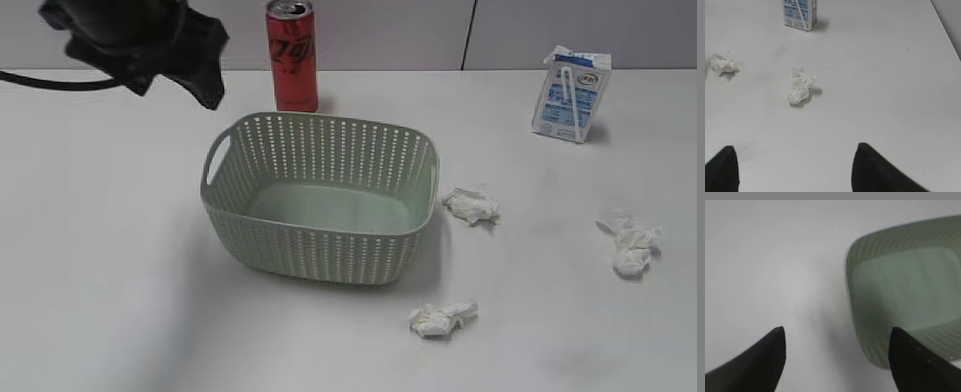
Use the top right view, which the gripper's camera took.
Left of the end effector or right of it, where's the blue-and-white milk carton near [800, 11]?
right
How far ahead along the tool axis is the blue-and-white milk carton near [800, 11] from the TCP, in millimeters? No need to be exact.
roughly 420 millimeters
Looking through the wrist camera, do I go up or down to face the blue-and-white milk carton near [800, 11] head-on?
up
